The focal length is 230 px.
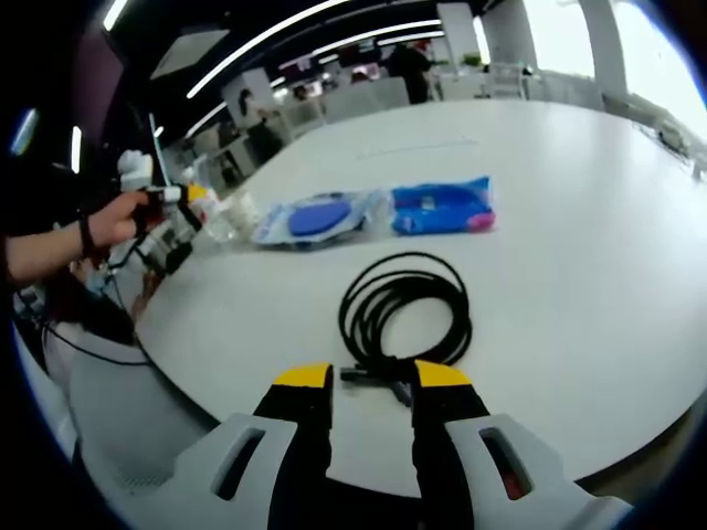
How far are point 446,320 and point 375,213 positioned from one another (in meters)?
0.191

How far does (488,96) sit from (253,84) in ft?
12.063

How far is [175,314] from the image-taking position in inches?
12.49

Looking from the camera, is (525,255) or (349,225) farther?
(349,225)

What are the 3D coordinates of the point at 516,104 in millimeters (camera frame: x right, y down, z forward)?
(605, -613, 620)

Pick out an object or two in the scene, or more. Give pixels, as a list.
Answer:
- coiled cable (404, 313)

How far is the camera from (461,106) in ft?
2.257

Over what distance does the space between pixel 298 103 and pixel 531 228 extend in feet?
9.977

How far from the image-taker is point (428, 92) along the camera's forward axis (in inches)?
82.05

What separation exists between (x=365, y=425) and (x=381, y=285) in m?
0.136

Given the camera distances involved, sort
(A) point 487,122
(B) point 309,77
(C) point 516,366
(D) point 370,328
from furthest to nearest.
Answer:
(B) point 309,77, (A) point 487,122, (D) point 370,328, (C) point 516,366

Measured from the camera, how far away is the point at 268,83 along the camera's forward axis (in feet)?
9.525

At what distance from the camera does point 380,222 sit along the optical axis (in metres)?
0.309

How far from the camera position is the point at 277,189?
1.768 feet

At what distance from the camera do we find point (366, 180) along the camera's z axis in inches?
16.27

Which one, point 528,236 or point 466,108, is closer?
point 528,236

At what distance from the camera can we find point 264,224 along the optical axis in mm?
373

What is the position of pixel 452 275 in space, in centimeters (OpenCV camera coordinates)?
(8.7, 1.5, 21.6)
